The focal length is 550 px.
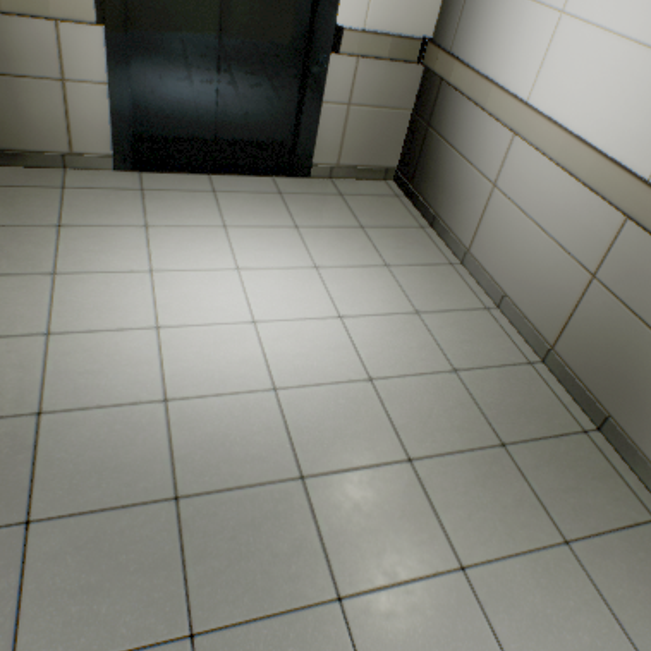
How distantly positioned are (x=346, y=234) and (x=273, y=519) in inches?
90.0

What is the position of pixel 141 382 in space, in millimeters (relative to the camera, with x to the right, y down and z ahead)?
(-835, 256, 2529)

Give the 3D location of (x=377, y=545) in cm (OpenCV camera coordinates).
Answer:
(20, 84, 211)

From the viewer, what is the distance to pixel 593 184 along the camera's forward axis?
2.68 m

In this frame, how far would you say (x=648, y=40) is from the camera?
2.40m

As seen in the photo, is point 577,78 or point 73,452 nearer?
point 73,452

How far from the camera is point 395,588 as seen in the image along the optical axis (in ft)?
6.54

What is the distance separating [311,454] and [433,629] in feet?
2.66

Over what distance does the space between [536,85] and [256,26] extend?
1951 millimetres

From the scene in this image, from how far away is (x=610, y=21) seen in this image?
258cm

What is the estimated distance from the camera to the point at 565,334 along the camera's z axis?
299 centimetres

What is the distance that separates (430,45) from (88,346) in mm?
3184

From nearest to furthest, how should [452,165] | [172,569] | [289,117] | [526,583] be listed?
[172,569] → [526,583] → [452,165] → [289,117]

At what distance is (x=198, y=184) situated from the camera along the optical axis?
13.4 feet

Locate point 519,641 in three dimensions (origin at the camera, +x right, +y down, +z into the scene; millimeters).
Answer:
(678, 1099, 1922)

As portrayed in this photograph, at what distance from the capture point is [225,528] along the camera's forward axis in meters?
2.06

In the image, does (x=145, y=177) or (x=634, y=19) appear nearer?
(x=634, y=19)

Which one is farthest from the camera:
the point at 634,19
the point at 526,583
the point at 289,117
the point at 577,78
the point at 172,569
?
the point at 289,117

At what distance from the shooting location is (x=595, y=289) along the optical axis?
9.12 feet

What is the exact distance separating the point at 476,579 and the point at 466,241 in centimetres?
237

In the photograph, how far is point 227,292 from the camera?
10.3ft

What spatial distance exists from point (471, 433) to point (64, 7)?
337cm

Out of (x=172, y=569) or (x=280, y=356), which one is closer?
(x=172, y=569)
